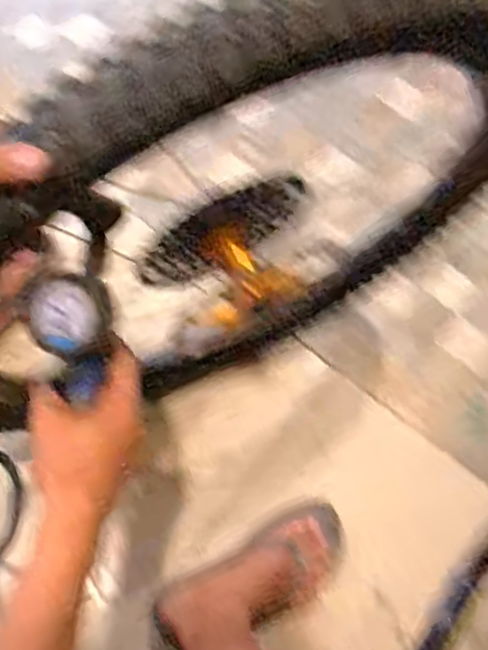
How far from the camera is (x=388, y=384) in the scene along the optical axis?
1.095 meters

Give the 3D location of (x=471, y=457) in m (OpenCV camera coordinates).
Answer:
(0.326, 0.190, 1.062)

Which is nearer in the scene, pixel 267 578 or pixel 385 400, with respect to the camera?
pixel 267 578

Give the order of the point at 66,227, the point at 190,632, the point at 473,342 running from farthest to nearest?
the point at 473,342 > the point at 190,632 > the point at 66,227

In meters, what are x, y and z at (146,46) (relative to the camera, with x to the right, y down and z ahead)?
(-0.059, -0.168, 0.412)

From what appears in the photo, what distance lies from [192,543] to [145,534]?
0.065 meters

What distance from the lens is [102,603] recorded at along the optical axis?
0.914 m

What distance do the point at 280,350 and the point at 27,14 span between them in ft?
2.630

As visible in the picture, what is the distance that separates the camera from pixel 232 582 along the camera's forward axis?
3.110 feet

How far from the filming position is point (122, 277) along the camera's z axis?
34.66 inches

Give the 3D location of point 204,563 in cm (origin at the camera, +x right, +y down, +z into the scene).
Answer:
(-5.5, 32.0, 96.1)

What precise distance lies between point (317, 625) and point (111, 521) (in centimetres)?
29.6

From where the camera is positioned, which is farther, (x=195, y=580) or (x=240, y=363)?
(x=240, y=363)

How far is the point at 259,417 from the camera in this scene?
3.398 feet

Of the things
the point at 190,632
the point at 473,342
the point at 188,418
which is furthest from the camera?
the point at 473,342

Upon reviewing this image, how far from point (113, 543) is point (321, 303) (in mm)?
434

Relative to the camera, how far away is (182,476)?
3.285 ft

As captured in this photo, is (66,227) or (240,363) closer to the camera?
(66,227)

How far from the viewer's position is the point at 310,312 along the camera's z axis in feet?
3.298

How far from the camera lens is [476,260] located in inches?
46.82

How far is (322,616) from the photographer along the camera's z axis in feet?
3.021

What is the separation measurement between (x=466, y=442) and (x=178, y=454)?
16.63 inches

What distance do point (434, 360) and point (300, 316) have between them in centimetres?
25.7
